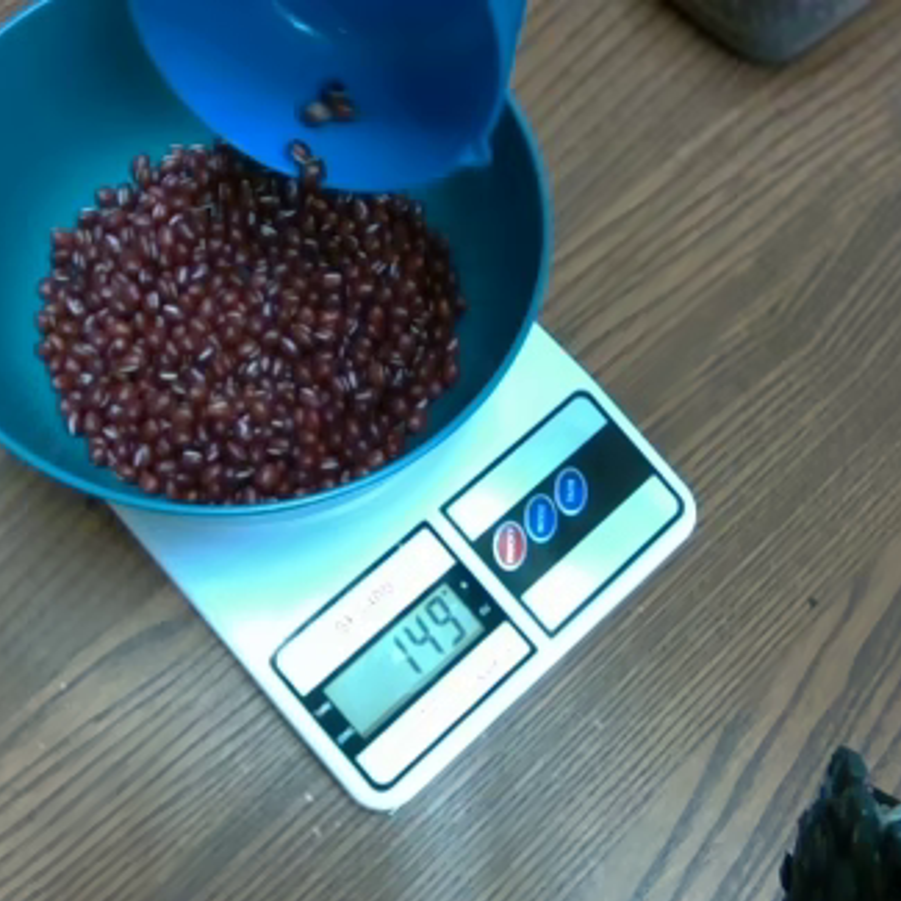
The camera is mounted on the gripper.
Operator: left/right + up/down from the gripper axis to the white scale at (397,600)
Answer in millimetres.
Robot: Right 4 millimetres / down 83 millimetres.
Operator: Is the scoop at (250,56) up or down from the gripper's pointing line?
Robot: Up.
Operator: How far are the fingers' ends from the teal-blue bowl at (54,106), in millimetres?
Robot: Approximately 249 millimetres.
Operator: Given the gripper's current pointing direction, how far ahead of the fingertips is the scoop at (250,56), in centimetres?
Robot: Approximately 19.2 centimetres.
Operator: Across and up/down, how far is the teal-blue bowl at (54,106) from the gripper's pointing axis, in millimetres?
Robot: Left 99 millimetres / up 61 millimetres.
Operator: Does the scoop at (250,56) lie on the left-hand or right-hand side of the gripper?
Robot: Left.
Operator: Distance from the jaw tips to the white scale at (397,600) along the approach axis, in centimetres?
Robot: Approximately 17.5 centimetres.
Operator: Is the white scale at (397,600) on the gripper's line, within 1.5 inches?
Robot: No.
